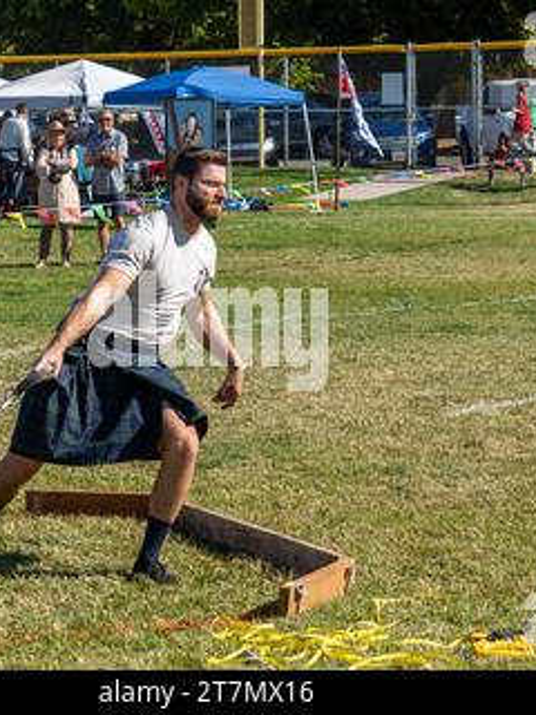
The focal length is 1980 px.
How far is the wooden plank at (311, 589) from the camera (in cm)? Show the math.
Opposite edges: (277, 605), (354, 569)
Actual size: about 29.5 cm
Size in pixels = sqrt((354 - 277)^2 + (605 - 569)^2) = 85 px
Distance = focal length * actual size / size in pixels = 1980 * 29.5 / 85 = 687.2 cm
